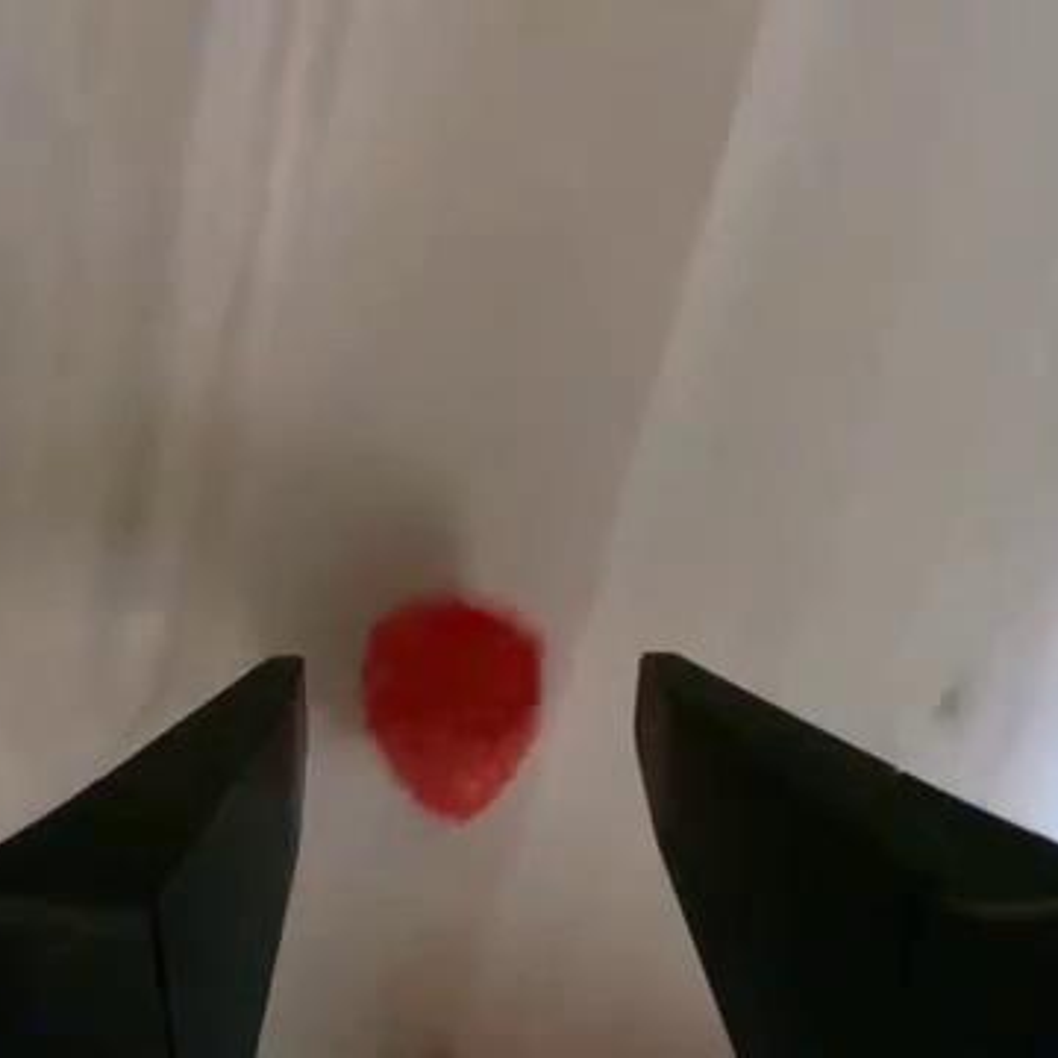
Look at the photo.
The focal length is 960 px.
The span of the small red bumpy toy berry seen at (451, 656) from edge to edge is 2.1cm.
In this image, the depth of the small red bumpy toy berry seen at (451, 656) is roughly 11.4cm.
